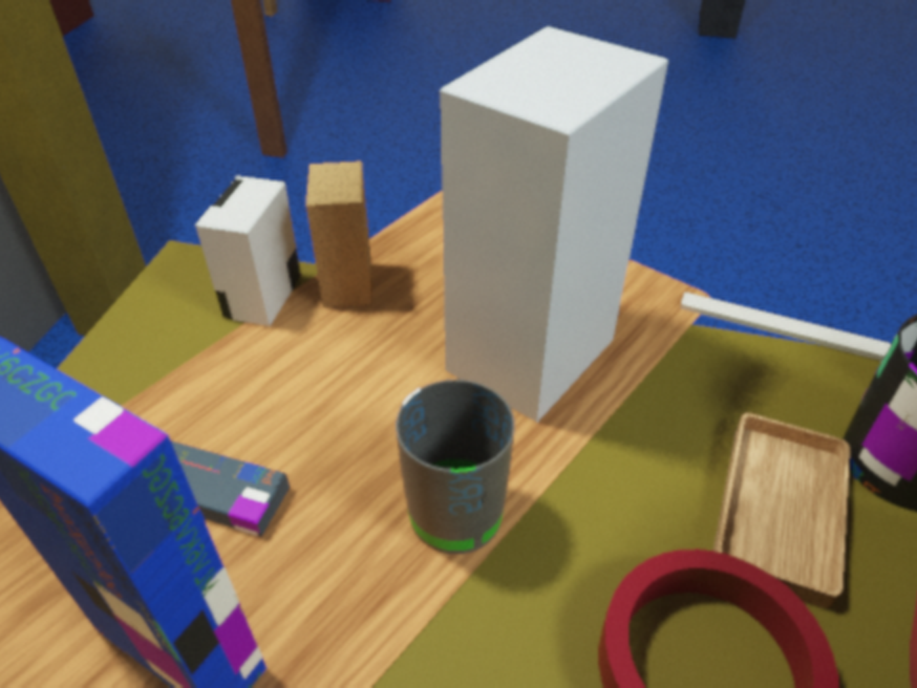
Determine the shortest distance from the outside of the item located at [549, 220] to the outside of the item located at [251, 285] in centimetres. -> 13
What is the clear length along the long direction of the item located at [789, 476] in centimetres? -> 10
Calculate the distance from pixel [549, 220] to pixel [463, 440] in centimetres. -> 12
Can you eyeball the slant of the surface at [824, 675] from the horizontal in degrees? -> 1
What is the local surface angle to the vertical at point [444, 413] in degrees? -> 2
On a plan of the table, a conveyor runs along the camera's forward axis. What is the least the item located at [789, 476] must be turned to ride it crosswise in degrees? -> 68
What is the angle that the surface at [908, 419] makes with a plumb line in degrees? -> 1
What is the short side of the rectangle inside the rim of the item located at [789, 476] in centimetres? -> 5
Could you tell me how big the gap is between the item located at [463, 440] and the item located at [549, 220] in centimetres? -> 5
